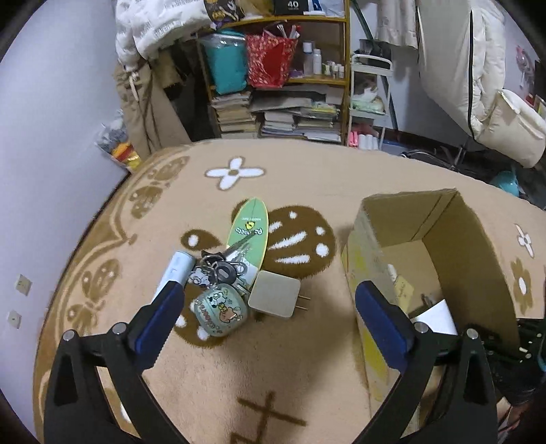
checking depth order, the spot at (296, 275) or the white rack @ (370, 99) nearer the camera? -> spot at (296, 275)
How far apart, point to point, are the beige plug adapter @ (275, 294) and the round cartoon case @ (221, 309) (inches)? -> 2.4
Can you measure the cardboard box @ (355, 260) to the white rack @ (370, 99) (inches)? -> 37.9
